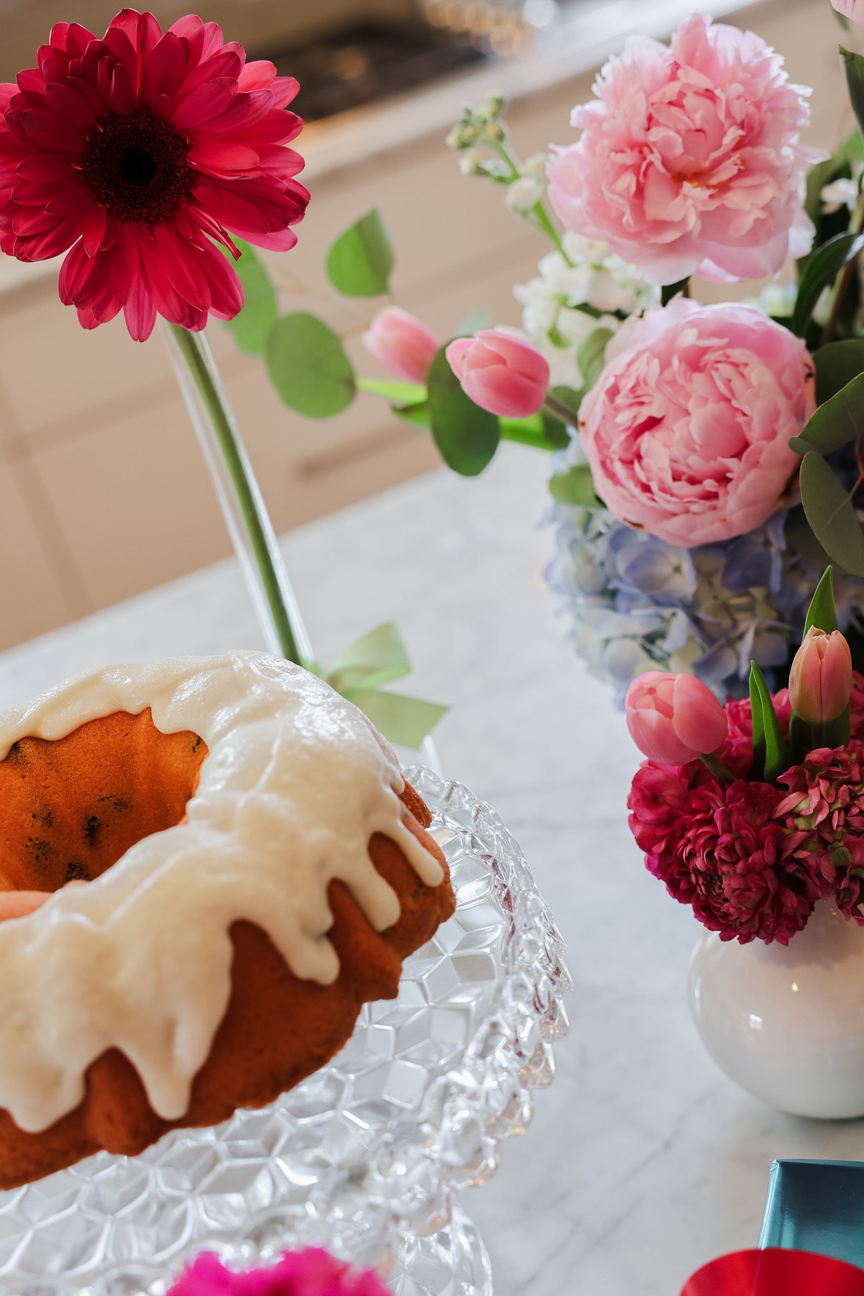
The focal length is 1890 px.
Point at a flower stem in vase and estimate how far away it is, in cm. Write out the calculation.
Location: (238, 495)
Opposite edges: (174, 324), (298, 664)
Span in pixels = √((298 - 174)² + (664 - 324)²) = 362 px
Physical span ≈ 14.7 cm
Distance = focal length × physical span / span in pixels = 1890 × 14.7 / 362 = 76.7 cm
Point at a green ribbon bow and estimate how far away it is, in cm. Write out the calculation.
Location: (369, 692)
Opposite edges: (352, 644), (421, 741)
Span in pixels = √((421 - 352)² + (741 - 644)²) = 119 px
Physical span ≈ 5.3 cm
Distance = focal length × physical span / span in pixels = 1890 × 5.3 / 119 = 84.2 cm
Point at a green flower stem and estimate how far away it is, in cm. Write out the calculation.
Location: (241, 490)
Opposite edges: (187, 330), (306, 666)
Span in pixels = √((306 - 187)² + (666 - 330)²) = 356 px
Physical span ≈ 14.3 cm
Distance = focal length × physical span / span in pixels = 1890 × 14.3 / 356 = 75.9 cm
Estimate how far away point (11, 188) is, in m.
0.631
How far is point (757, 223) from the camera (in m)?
0.676
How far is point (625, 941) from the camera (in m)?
0.763
